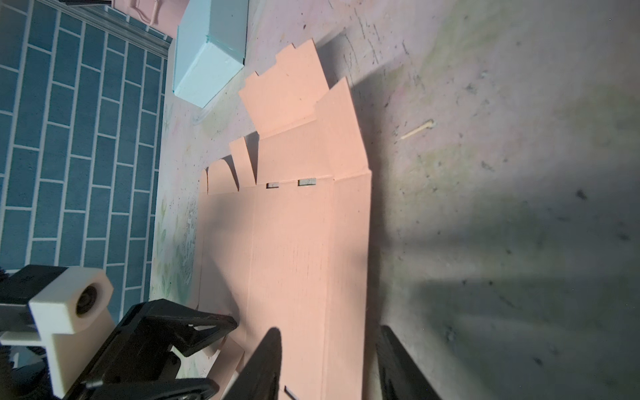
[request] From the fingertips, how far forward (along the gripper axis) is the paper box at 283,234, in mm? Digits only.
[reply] 91
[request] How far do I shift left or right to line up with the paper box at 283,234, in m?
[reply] left: 0.031
